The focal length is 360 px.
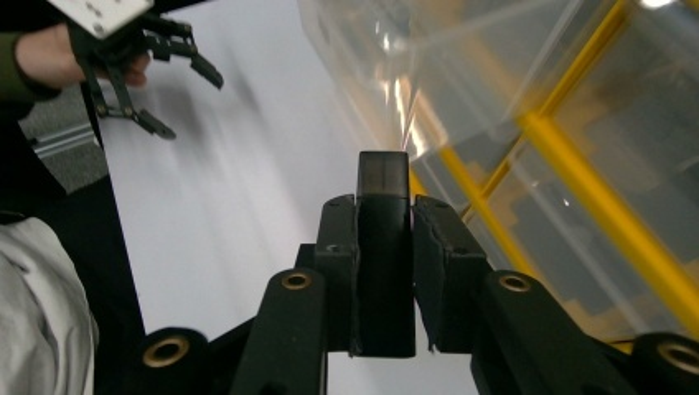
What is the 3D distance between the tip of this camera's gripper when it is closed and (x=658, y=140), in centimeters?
12.4

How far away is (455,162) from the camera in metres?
0.287

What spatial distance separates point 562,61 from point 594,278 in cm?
12.6

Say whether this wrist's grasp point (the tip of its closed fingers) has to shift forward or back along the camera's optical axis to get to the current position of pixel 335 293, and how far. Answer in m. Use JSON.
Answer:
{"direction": "back", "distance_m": 0.042}

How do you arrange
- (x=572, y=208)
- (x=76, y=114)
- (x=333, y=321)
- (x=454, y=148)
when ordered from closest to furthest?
(x=333, y=321) < (x=572, y=208) < (x=454, y=148) < (x=76, y=114)

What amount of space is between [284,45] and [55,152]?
3.938ft

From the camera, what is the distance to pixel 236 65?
1.650ft

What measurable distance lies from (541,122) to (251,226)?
303 mm

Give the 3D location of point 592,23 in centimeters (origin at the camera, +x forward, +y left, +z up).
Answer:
(13.8, -9.5, 6.8)

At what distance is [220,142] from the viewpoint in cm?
44.5

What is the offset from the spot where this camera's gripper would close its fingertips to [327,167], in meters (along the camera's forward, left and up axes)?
(0.314, 0.034, 0.042)

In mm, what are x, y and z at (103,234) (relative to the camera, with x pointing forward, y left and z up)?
(439, 303, -46)

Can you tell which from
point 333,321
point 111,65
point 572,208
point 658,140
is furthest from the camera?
point 111,65

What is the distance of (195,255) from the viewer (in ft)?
1.256

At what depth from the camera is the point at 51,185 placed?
0.549 meters

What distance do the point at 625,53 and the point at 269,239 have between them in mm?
332

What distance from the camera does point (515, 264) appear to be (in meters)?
0.256

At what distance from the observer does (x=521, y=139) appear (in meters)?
0.209

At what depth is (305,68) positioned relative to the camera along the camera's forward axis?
1.630ft

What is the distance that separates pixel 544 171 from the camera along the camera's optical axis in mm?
204

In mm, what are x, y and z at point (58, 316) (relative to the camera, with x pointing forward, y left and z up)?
(360, 294, -121)

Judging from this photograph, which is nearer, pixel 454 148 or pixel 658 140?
pixel 658 140

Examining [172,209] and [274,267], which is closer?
[274,267]

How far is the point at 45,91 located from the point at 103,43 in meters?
0.114

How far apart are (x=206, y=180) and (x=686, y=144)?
41.2 centimetres

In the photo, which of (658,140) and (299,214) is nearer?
(658,140)

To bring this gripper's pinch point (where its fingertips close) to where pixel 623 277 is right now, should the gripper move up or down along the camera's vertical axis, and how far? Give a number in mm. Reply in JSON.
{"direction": "down", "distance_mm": 35}
